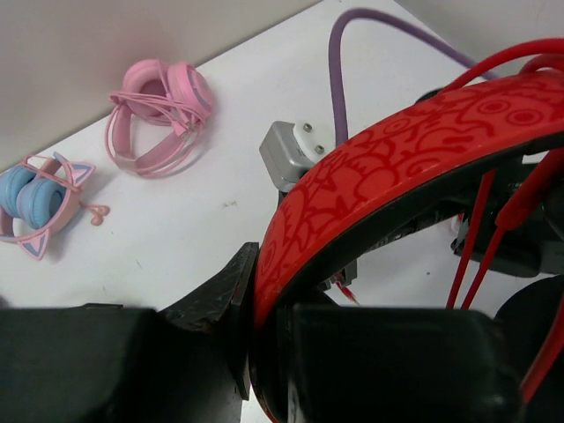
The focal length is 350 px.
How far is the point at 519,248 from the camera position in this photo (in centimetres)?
24.4

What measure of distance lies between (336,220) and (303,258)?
12 millimetres

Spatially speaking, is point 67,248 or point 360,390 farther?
point 67,248

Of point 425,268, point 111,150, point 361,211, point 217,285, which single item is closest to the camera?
point 361,211

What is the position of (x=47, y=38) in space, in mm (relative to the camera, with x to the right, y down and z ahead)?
(-353, -265, 514)

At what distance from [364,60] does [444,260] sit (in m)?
0.425

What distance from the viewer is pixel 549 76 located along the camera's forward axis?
71 mm

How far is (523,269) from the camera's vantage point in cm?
24.7

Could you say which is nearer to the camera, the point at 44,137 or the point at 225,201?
the point at 225,201

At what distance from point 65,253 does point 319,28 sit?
2.171ft

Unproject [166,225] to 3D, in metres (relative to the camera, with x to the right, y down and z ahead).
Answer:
(-0.195, 0.018, 0.582)

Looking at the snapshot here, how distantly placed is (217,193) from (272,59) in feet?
1.047

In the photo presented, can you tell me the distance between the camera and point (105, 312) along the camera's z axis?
3.4 centimetres

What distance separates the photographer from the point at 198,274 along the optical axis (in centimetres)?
54.6

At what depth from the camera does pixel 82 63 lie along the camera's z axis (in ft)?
1.888

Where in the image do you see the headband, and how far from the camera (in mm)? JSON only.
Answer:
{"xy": [397, 141], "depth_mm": 78}

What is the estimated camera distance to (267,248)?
0.310 ft

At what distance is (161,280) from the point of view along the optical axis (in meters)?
0.545
